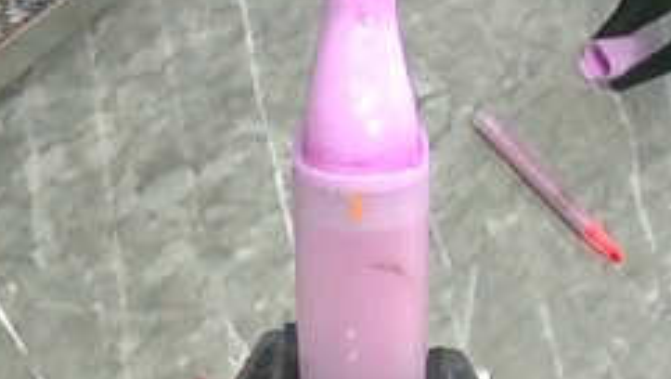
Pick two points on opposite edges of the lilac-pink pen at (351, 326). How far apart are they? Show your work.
True span ~ 1.3 cm
Edge pixels: (299, 326), (424, 326)
Span in the image = 424 - 299 = 125 px
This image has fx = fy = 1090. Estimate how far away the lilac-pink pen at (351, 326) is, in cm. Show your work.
Distance from the camera = focal length * true span / span in the image = 1090 * 1.3 / 125 = 11.3 cm
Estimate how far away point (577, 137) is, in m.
0.590
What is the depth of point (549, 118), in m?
0.585
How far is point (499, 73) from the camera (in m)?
0.579
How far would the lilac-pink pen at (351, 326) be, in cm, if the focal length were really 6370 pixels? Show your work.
Distance from the camera = focal length * true span / span in the image = 6370 * 1.3 / 125 = 66.2 cm
